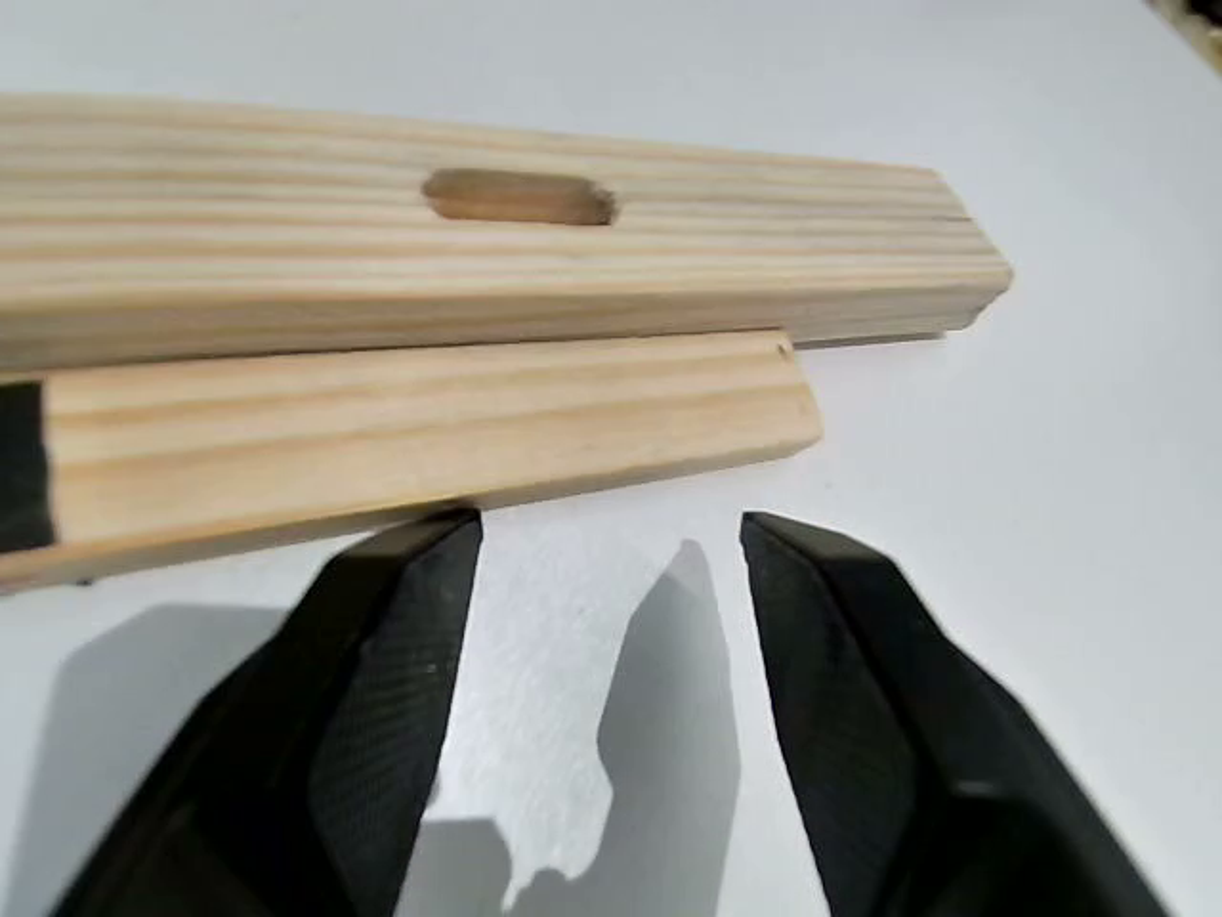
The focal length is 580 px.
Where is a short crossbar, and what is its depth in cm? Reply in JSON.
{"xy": [422, 430], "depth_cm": 9.7}
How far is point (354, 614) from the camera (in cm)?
6.3
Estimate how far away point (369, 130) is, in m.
0.102
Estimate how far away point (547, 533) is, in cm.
11.1
